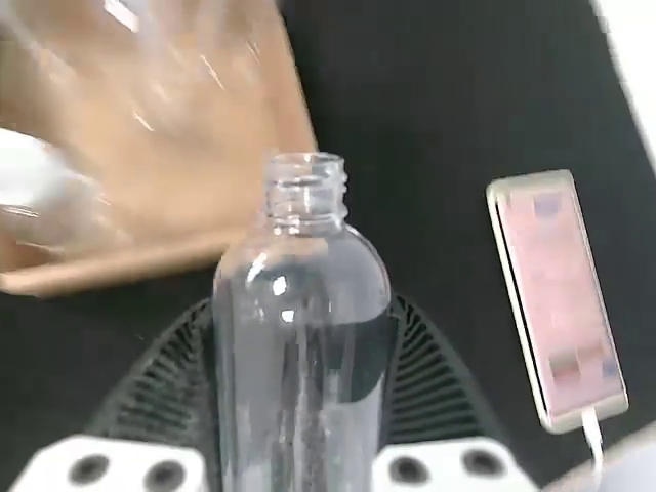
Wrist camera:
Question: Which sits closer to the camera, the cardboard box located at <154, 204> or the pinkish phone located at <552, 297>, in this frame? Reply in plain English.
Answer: The cardboard box, it seems.

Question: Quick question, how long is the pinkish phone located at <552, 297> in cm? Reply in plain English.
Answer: Somewhere around 16.7 cm.

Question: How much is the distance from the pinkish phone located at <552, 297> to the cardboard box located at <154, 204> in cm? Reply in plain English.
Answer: Looks like 27.3 cm.

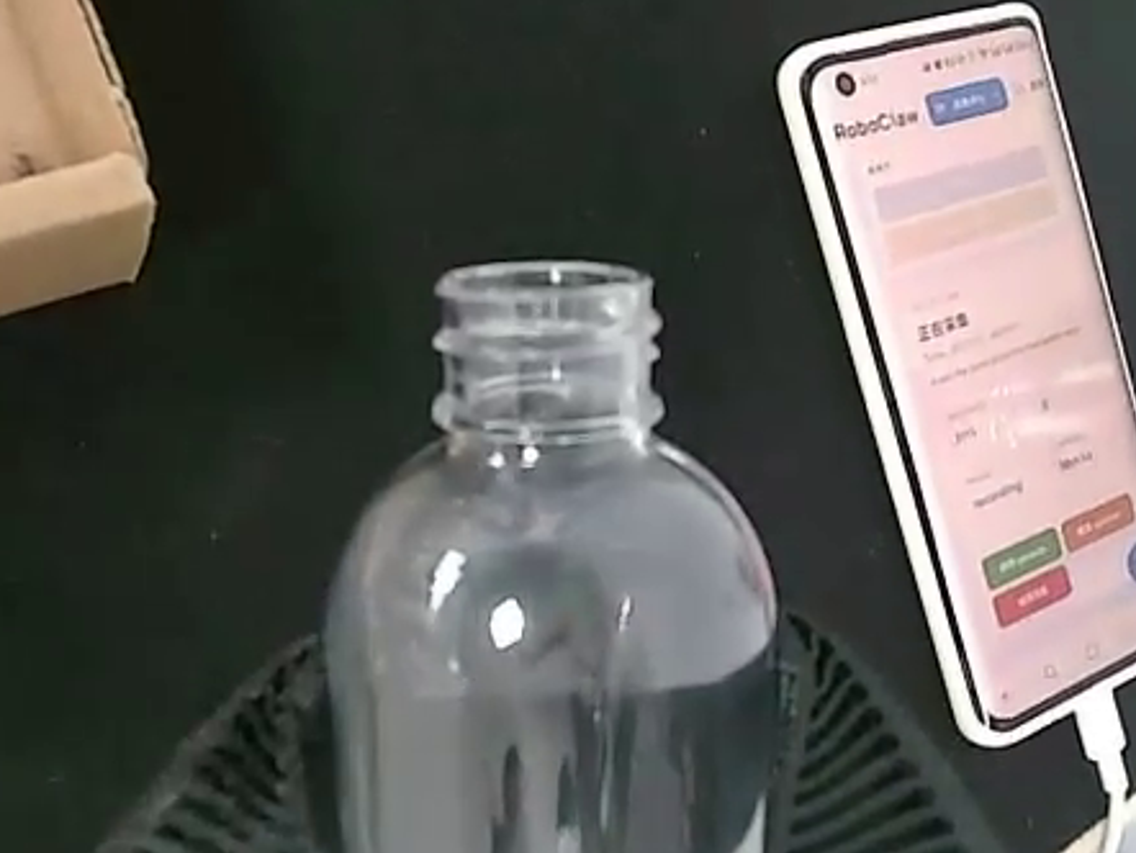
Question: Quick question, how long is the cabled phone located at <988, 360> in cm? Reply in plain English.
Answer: Somewhere around 16.1 cm.

